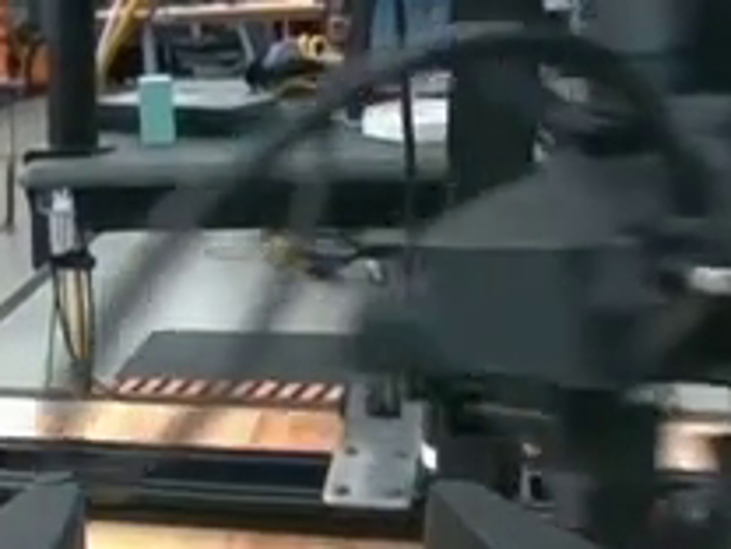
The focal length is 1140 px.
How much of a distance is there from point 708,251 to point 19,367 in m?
3.092

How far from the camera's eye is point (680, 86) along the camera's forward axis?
0.280 metres

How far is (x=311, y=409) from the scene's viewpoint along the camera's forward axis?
32.47 inches

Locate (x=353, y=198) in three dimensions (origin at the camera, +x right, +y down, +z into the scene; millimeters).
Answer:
(-14, -64, 984)

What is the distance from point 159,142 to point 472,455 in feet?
1.769

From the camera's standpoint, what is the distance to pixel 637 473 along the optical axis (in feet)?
1.021

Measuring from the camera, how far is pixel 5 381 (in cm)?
302.6

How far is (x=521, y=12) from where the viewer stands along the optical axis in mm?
564

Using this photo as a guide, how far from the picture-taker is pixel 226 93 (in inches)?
46.86

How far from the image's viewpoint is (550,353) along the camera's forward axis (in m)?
0.253

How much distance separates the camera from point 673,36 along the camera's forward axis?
27.8 centimetres

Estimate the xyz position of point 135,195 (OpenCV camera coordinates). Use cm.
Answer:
(-20.7, -7.1, 100.7)

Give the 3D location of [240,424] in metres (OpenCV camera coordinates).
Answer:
(-0.088, 0.104, 0.787)

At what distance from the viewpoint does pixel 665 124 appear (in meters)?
0.282
